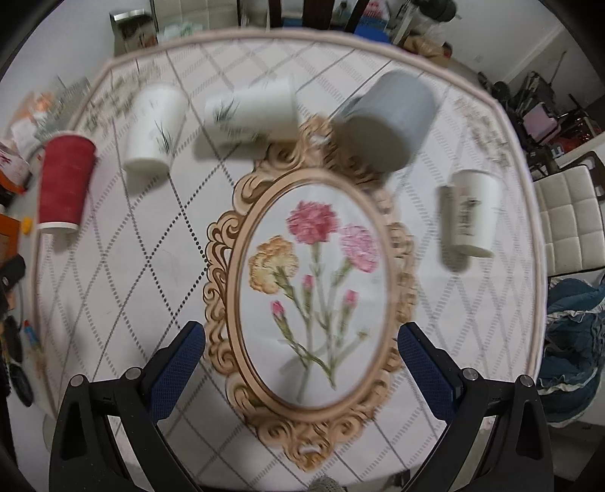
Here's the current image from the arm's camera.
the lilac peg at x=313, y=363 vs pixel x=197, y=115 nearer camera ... Not in view.
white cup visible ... Yes.
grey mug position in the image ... x=389, y=121
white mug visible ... Yes.
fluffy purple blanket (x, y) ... Not visible.
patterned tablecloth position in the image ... x=159, y=287
